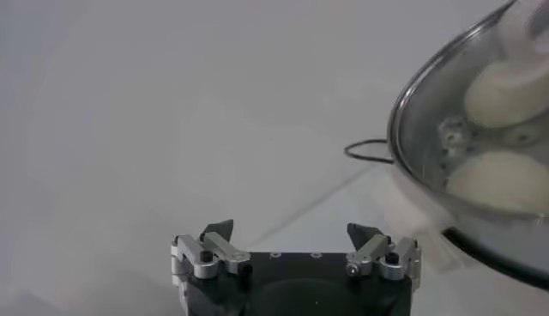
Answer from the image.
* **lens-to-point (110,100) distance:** 508 mm.
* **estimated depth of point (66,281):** 692 mm.
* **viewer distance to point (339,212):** 560 mm.
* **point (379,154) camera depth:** 567 mm.
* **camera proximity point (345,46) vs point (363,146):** Point (345,46).
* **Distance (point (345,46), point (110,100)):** 428 mm.
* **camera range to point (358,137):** 552 mm.
